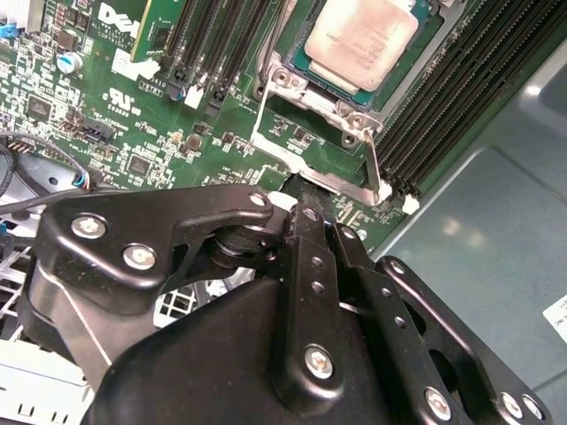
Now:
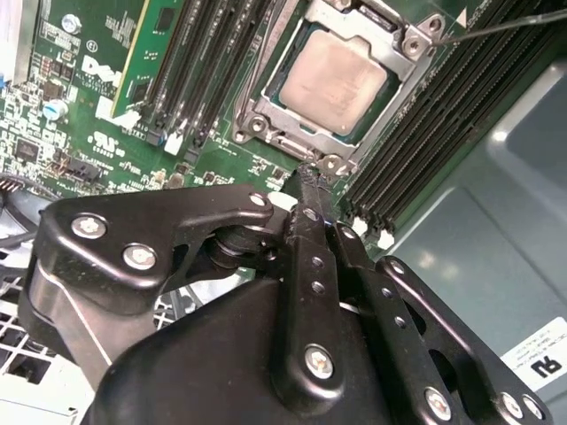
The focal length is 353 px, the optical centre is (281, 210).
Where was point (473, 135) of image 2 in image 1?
[504, 91]
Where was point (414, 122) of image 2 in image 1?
[443, 77]
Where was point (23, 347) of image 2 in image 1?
hidden
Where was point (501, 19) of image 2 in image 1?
out of view
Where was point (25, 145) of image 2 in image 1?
[37, 103]
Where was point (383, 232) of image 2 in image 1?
[407, 196]
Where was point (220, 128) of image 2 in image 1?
[240, 84]
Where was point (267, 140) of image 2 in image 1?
[290, 97]
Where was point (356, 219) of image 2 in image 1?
[381, 181]
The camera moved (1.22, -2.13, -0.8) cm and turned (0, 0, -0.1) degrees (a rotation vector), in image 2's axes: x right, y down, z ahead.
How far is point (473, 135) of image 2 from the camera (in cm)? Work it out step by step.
Same point in image 1: (504, 91)
Lens distortion: small
With the camera's turn undone = (504, 91) rotated by (0, 0, 0.1) degrees = (504, 91)
Shift in y = 91 - 135 = -44 px
Pixels from centre = 91 - 210 = -119 px
Depth = (focal length × move down - pixels from centre × move ahead) / shift = (353 × (-2.13) - (-119) × (-0.8)) / (-44) = (-751.89 - 95.2) / (-44) = -847.09 / (-44) = 19.3 cm
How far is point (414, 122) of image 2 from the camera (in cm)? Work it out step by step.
Same point in image 1: (443, 77)
Lens distortion: small
With the camera's turn undone = (443, 77) rotated by (0, 0, 0.1) degrees = (443, 77)
Shift in y = 77 - 122 = -45 px
Pixels from centre = 77 - 210 = -133 px
Depth = (focal length × move down - pixels from centre × move ahead) / shift = (353 × (-2.13) - (-133) × (-0.8)) / (-45) = (-751.89 - 106.4) / (-45) = -858.29 / (-45) = 19.1 cm
